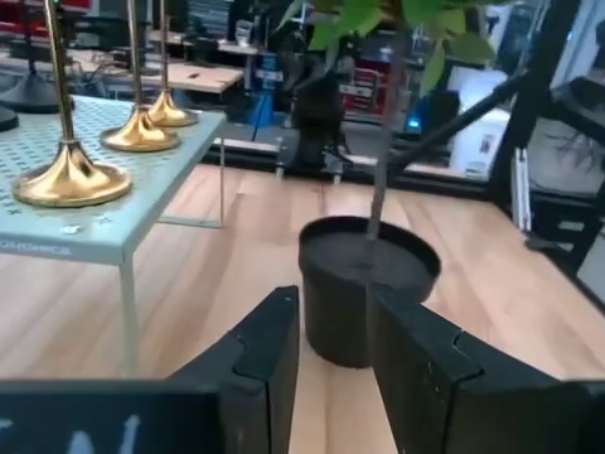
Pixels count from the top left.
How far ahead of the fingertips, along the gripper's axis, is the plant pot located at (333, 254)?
23.2cm
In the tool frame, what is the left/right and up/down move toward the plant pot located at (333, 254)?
right: 2.0cm, down: 8.5cm
